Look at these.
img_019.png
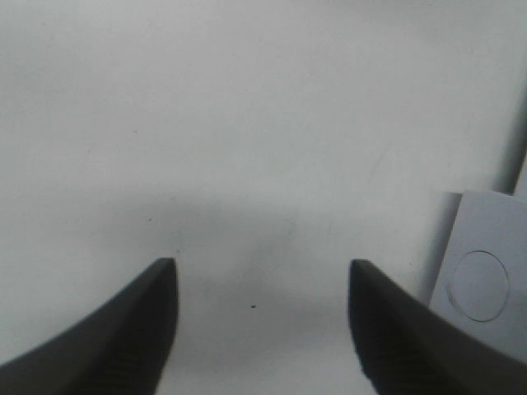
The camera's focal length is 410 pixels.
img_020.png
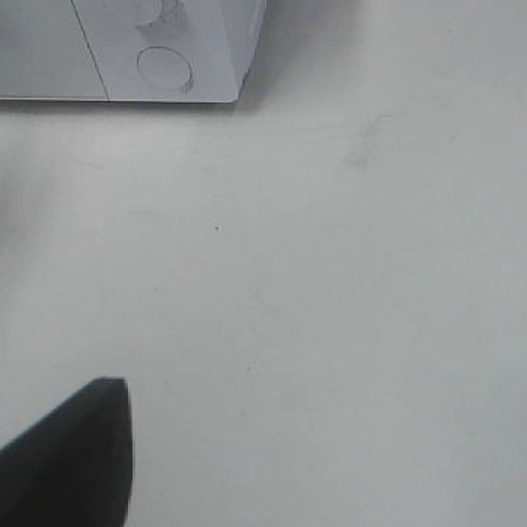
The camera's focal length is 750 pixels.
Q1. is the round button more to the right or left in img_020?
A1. left

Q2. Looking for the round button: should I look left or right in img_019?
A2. right

